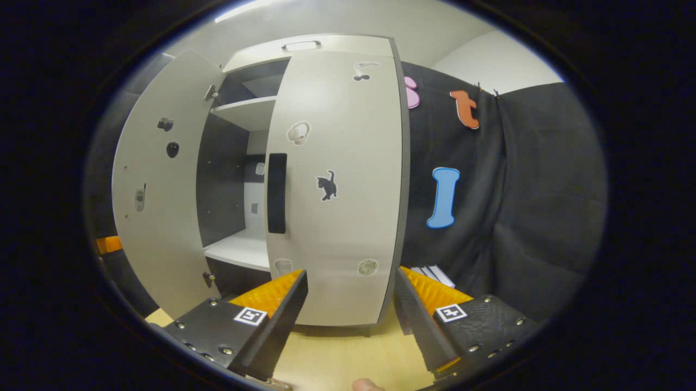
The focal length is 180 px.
[request] I need the actual distance from the surface at column 280, row 115 to the surface at column 408, row 138, not the on-screen one.
[reply] 27.9 centimeters.
[request] Which is at a greater distance from the camera, the surface at column 430, row 267 or the surface at column 479, row 176?
[reply] The surface at column 479, row 176.
[request] Estimate depth: the surface at column 408, row 138.
[reply] 32.5 centimeters.
[request] Who is nearer to the camera, the surface at column 280, row 115 or the surface at column 429, row 152?
[reply] The surface at column 280, row 115.
[request] what is distance of the surface at column 460, row 210 to the camera
[reply] 73.5 centimeters.
[request] What distance separates the surface at column 311, row 301 from the camera?
[reply] 36.1 centimeters.
[request] need distance the surface at column 429, row 152 to the surface at column 479, row 176
[reply] 32.1 centimeters.
